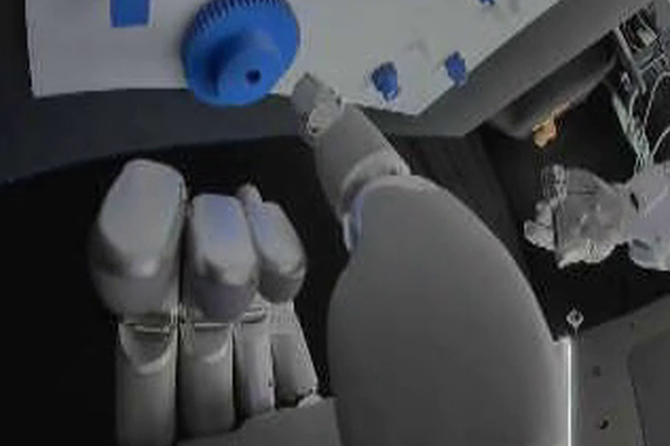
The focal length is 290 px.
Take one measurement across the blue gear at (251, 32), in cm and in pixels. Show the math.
Actual span ≈ 5.9 cm
Edges: (193, 91), (284, 0)
Apparent span = √((284 − 193)² + (91 − 0)²) = 129 px
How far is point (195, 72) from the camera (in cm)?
12.3
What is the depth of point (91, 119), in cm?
12.6
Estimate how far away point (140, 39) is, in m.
0.103
